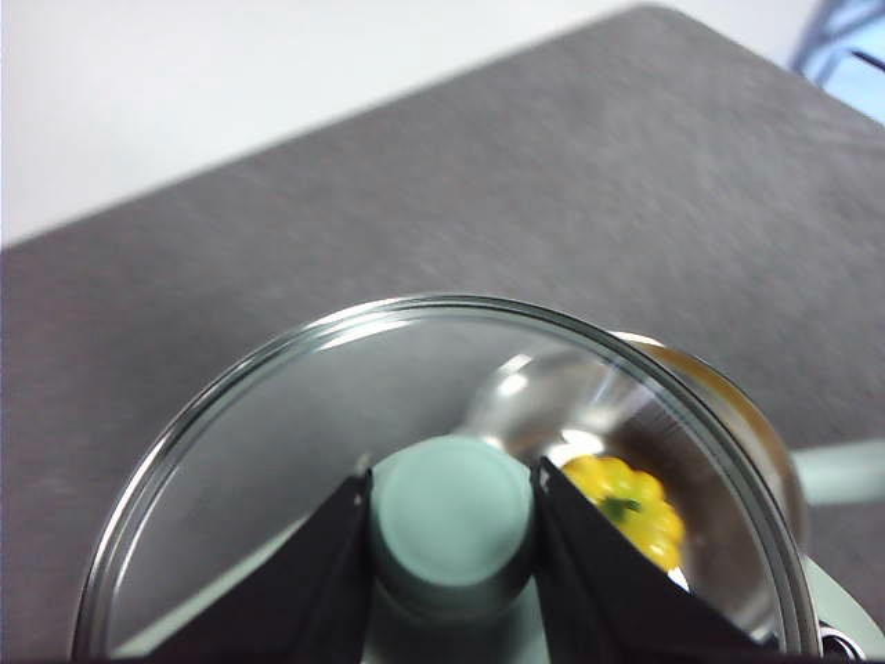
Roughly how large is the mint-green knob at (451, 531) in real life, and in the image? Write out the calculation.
Physical size ≈ 3.2 cm
Opposite edges: (451, 436), (451, 625)
Apparent size = 625 - 436 = 189 px
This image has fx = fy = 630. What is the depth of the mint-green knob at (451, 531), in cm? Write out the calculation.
Distance from the camera = focal length · physical size / apparent size = 630 · 3.2 / 189 = 10.7 cm
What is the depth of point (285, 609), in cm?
7.6
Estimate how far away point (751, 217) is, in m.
0.61
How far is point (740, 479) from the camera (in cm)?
15.6
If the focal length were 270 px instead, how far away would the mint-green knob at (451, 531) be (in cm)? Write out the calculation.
Distance from the camera = focal length · physical size / apparent size = 270 · 3.2 / 189 = 4.6 cm
